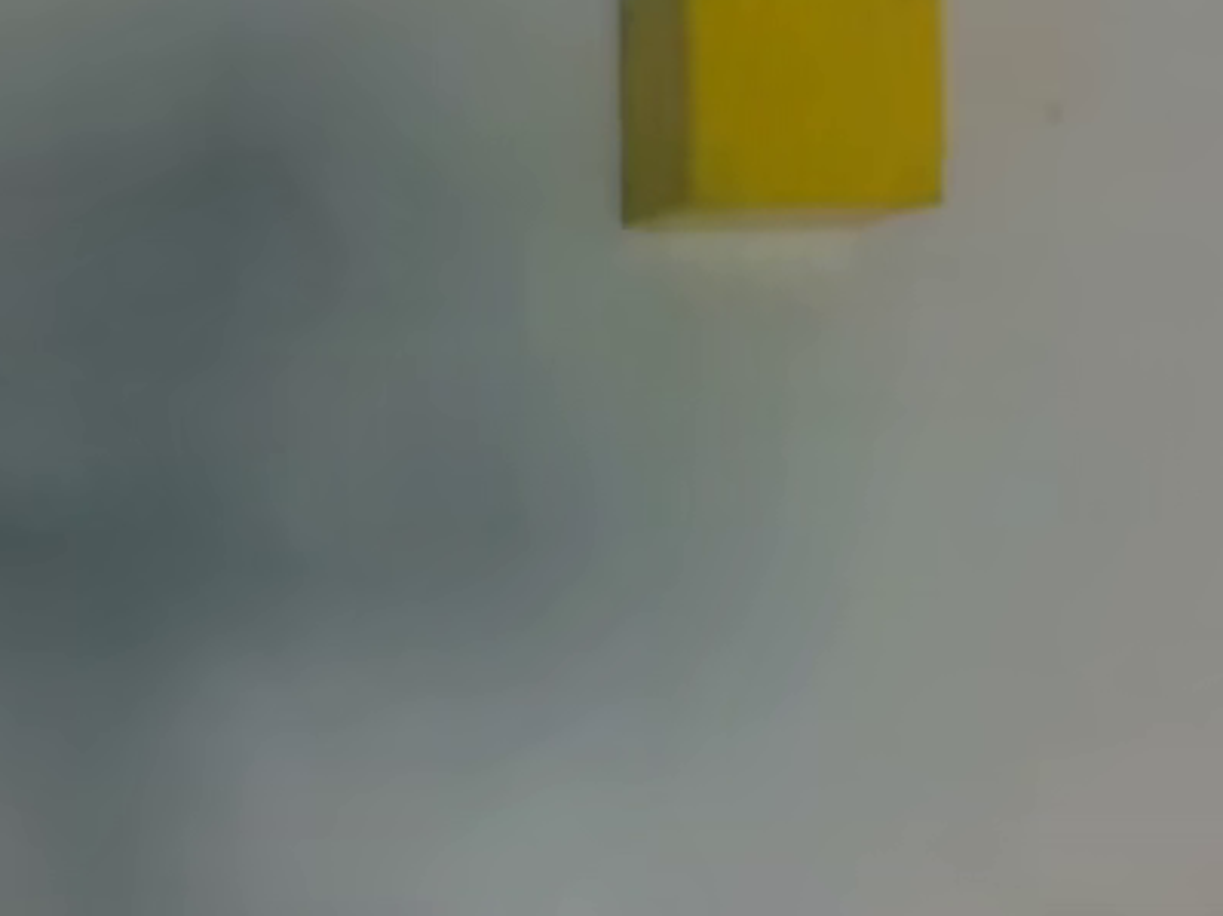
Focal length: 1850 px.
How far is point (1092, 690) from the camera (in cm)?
33.0
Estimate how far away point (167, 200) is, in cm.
30.4
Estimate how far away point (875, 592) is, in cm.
32.4
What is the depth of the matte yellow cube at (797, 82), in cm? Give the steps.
Real span ≈ 5.2 cm
Edge pixels: (623, 82), (942, 82)
Span in the image = 942 - 623 = 319 px
Depth = focal length · real span / span in the image = 1850 · 5.2 / 319 = 30.2 cm
